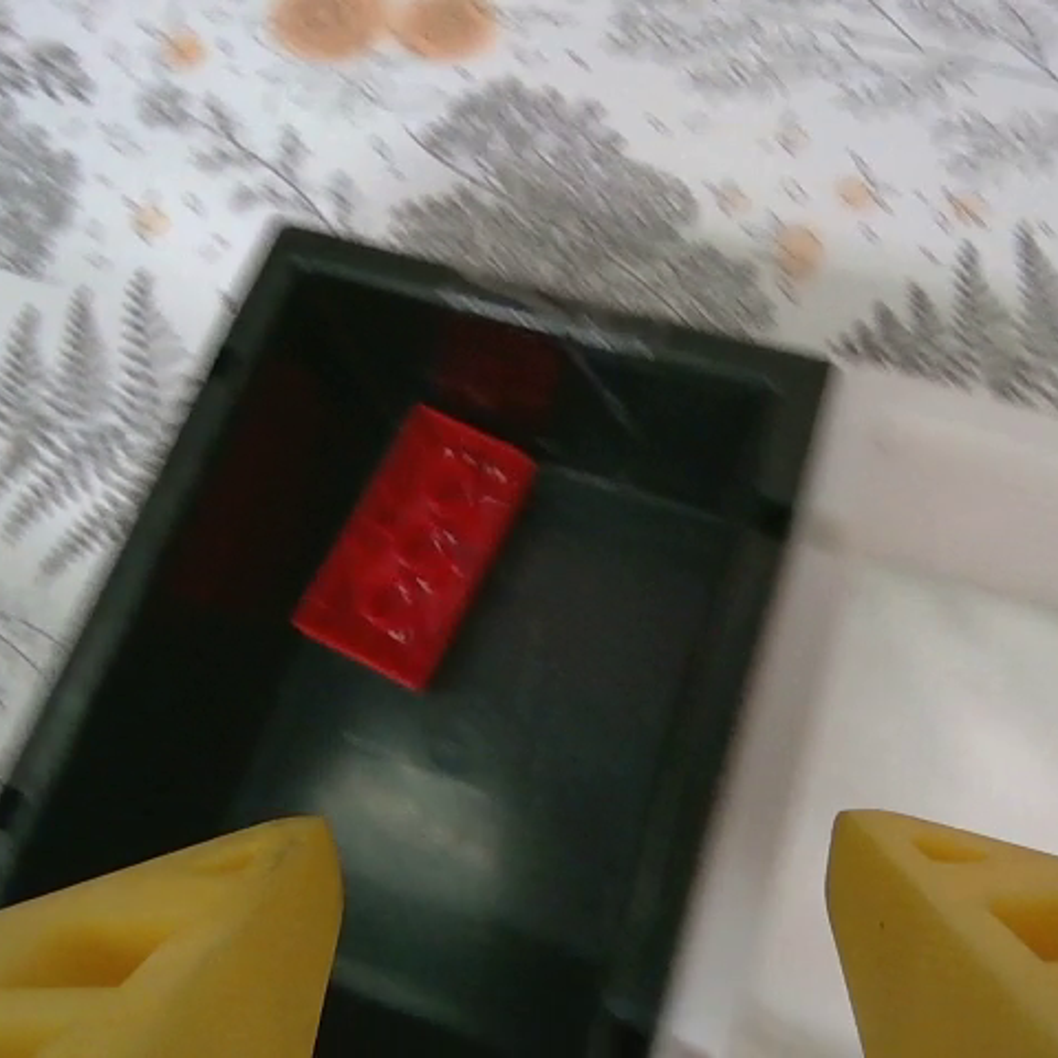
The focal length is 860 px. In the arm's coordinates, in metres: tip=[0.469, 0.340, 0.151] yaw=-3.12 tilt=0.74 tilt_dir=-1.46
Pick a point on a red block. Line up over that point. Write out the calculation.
Red block: at (393, 589)
Spot straight below the gripper: (620, 819)
Offset right in the image ≈ -0.053 m
Offset up in the image ≈ 0.055 m
Image right, in the arm's axes = (cos(yaw), sin(yaw)) = (cos(-3.12), sin(-3.12)) = (-1.000, -0.022)
Image up, in the arm's axes = (-sin(yaw), cos(yaw)) = (0.022, -1.000)
Move = offset right · image right + offset up · image up = -0.053 · (-1.000, -0.022) + 0.055 · (0.022, -1.000) = (0.054, -0.054) m
Target = tip + move = (0.469, 0.340) + (0.054, -0.054) = (0.523, 0.286) m
Length of the move = √(0.054² + (-0.054)²) = 0.076 m
Lined up before moving (within 0.02 m)? 0.076 ≥ 0.02, so no
